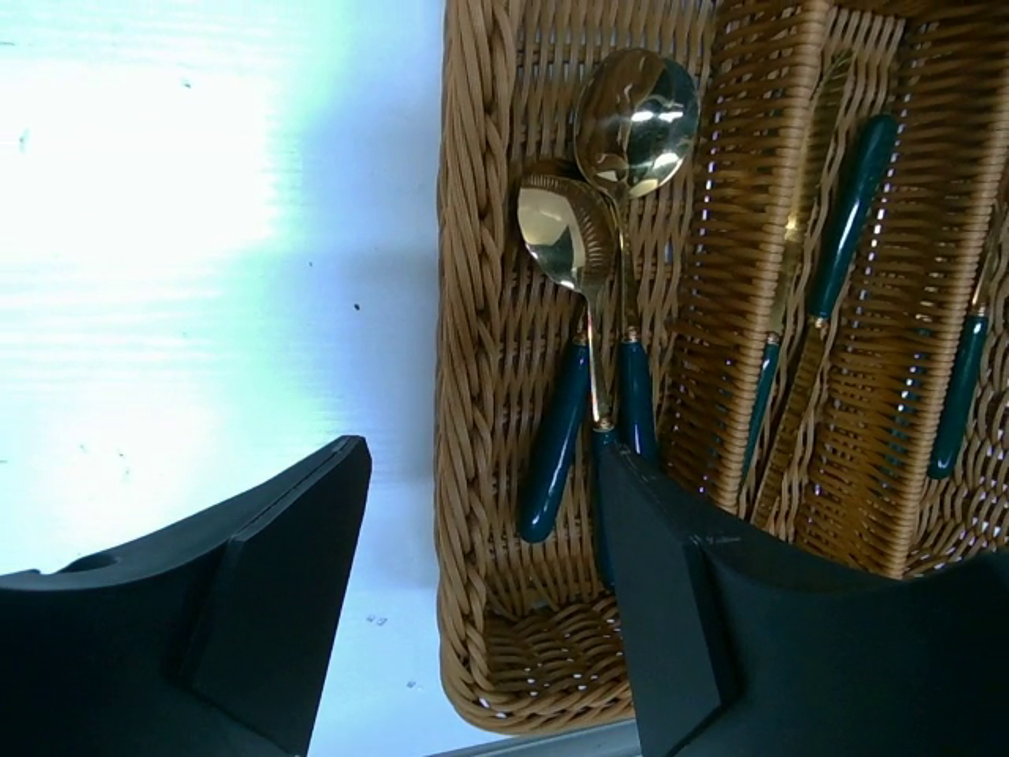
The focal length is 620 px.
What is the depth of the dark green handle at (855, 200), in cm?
23.8
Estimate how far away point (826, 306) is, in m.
0.26
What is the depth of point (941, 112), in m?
0.23
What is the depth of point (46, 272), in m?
0.19
